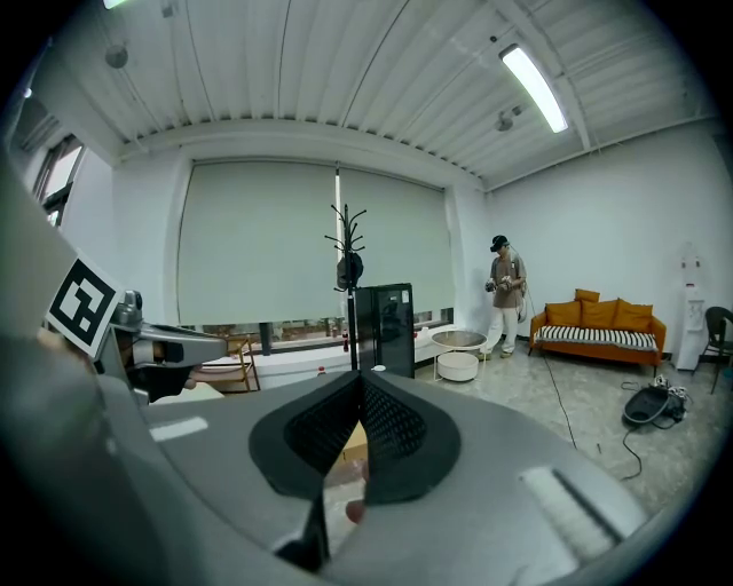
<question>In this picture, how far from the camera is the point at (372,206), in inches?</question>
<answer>about 74.1 in</answer>
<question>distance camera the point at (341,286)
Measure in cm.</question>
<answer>about 140.3 cm</answer>
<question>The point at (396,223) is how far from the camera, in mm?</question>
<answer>about 1985 mm</answer>
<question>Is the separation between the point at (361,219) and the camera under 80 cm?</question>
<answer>no</answer>
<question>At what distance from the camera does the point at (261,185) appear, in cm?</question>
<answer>about 148.2 cm</answer>
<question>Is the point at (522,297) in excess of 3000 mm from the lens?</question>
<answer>no</answer>
